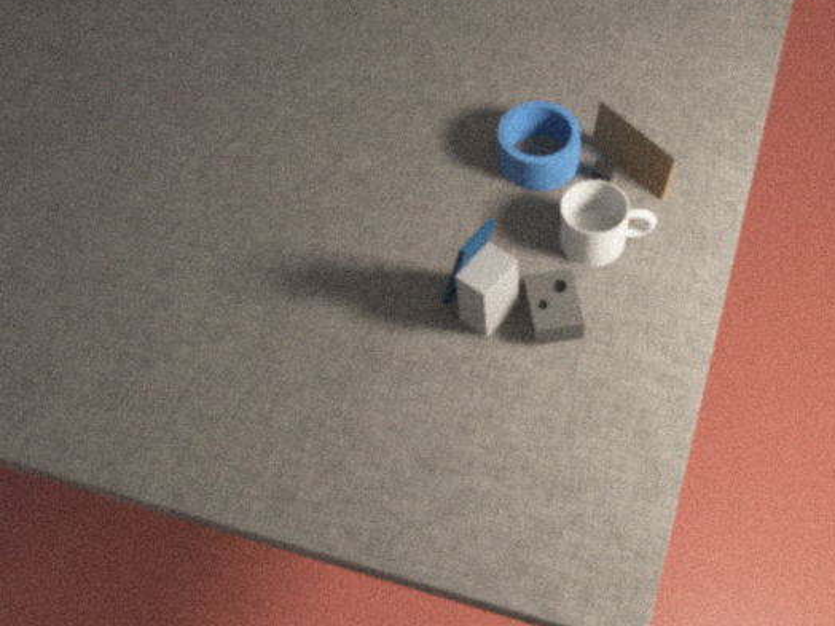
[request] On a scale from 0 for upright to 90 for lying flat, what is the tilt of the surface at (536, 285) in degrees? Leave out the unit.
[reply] 89
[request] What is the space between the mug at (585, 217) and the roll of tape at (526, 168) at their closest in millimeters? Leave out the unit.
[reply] 49
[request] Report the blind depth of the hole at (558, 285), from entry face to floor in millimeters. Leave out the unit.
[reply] 11
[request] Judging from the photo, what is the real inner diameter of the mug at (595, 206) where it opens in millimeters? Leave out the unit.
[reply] 71
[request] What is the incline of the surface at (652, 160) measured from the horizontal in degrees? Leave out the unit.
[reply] 80
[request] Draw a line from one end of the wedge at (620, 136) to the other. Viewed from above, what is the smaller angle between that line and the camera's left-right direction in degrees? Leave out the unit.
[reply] 52
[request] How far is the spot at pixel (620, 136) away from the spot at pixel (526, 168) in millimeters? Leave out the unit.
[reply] 118
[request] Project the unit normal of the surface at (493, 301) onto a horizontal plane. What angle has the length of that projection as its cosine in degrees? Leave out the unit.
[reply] 0
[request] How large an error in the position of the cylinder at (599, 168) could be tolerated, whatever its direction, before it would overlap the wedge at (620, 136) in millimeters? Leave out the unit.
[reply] 14
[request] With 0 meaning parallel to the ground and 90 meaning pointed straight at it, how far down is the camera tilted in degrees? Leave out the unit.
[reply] 57
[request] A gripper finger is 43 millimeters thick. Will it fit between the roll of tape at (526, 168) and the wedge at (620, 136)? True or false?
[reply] false
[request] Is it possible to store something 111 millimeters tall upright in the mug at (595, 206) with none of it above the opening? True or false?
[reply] false
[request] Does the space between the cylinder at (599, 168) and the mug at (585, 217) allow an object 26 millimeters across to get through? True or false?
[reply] true
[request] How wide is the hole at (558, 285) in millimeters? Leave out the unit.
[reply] 17
